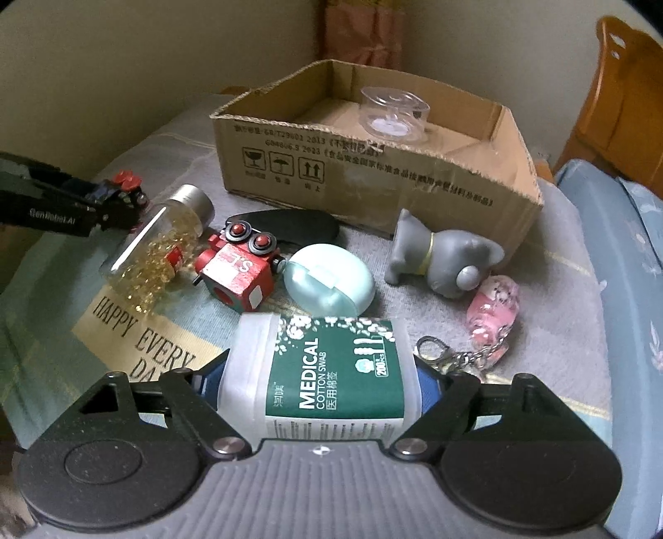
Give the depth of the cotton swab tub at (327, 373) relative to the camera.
4.4 in.
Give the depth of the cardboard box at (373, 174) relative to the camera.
7.7 in.
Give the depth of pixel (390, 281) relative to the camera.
8.2 in.
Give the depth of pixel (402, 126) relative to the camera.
11.9 in.
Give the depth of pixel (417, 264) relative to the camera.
7.4 in.
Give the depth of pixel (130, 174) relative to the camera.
8.4 in.
